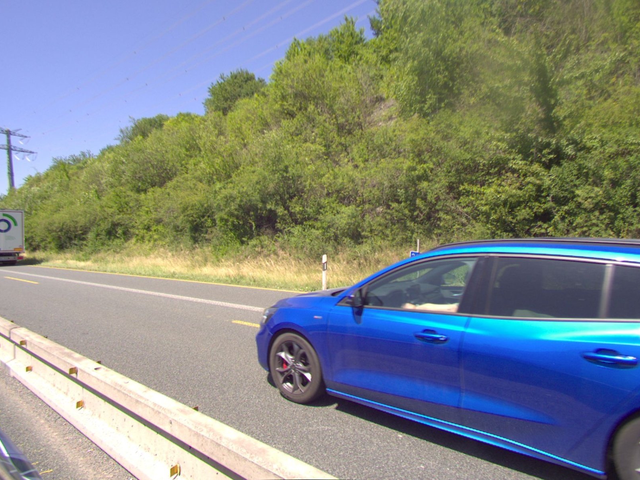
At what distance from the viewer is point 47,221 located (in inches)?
1562

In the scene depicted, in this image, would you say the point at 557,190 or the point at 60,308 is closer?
the point at 60,308

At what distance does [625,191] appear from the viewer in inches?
392

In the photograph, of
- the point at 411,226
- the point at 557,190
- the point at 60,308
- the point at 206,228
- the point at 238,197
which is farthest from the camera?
the point at 206,228

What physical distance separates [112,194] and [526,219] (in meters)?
29.0

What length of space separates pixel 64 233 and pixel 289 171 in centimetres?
2726

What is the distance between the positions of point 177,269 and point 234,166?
6352mm

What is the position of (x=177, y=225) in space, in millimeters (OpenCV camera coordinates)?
(-8077, -836, 22430)

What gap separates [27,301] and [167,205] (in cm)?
1340

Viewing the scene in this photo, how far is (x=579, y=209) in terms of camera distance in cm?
1040

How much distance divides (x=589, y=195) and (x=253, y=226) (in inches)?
488

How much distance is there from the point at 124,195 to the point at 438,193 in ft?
84.3

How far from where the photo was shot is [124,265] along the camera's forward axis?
23.3 meters

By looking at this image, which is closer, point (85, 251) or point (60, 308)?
point (60, 308)

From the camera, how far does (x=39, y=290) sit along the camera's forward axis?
1332 centimetres

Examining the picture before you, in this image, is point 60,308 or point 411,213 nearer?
point 60,308

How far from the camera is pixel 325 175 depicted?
675 inches

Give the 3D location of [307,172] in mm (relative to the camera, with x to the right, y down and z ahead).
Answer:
(-587, -2933, 17699)

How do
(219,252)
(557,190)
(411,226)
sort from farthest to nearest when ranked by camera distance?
(219,252)
(411,226)
(557,190)

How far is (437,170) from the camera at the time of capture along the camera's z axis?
1341 centimetres

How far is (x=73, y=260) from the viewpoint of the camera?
2860cm

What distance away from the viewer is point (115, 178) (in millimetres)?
31929

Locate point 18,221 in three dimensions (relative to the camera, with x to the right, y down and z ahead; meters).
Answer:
(-21.12, -1.28, 27.54)
